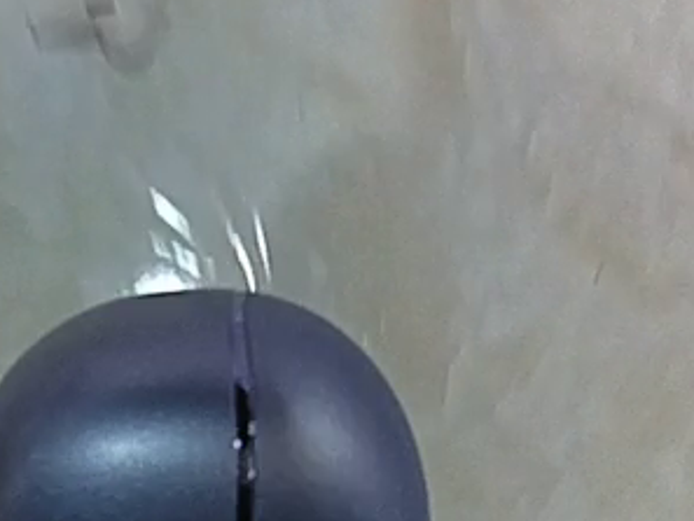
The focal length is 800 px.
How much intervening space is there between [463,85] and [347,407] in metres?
0.174

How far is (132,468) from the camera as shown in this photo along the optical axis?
0.067 meters

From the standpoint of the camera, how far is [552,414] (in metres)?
0.220

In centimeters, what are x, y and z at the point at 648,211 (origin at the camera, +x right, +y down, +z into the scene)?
(9.6, -1.4, 24.2)

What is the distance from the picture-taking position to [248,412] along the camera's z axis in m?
0.069

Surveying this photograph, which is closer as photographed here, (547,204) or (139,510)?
(139,510)

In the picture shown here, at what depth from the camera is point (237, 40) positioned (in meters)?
0.215

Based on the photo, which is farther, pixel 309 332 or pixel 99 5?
pixel 99 5

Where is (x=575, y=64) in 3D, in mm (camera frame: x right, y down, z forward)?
(75, -61, 244)

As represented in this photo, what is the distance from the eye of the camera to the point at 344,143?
218 mm

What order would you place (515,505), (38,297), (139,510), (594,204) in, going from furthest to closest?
(594,204)
(515,505)
(38,297)
(139,510)

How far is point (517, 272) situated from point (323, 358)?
158 millimetres

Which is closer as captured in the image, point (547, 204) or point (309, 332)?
point (309, 332)

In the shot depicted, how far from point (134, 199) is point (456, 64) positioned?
103 mm

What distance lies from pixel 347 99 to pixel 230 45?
0.118 feet

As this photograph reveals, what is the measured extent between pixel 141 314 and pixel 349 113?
152 mm

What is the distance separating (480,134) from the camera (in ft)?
0.754

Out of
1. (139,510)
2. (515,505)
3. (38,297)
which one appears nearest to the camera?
(139,510)

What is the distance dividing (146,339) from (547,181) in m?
0.181

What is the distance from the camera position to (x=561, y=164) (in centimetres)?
23.6

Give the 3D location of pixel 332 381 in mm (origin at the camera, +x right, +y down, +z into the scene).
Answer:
(-1, 11, 74)

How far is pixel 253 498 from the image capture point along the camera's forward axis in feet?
0.220

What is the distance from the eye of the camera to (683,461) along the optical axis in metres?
0.230
